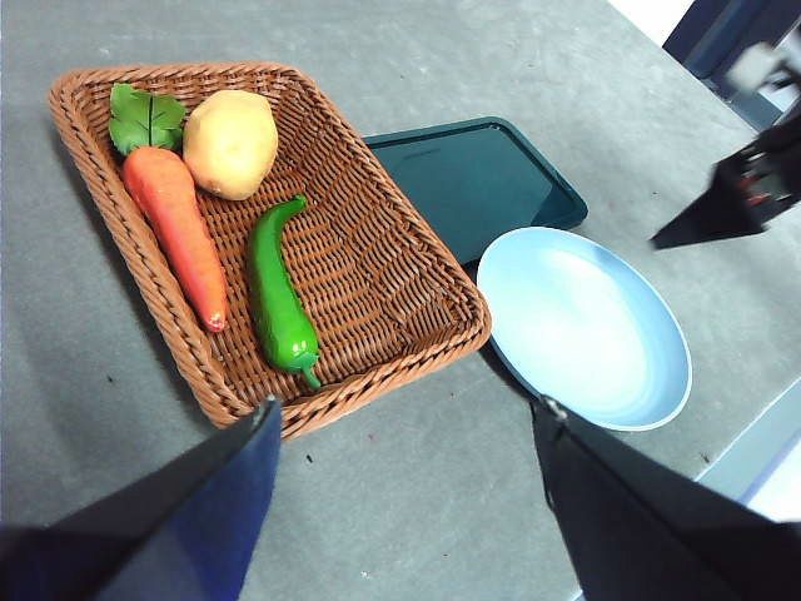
Which is closer to the hand's fingertips, the orange carrot-like vegetable at <145, 122> or the brown wicker basket at <393, 306>? brown wicker basket
With respect to the gripper, is the long glossy green pepper at <284, 328> located on the left or on the right? left
remaining gripper advance to the long glossy green pepper at <284, 328>? (Unit: cm) Digits only. 19.4
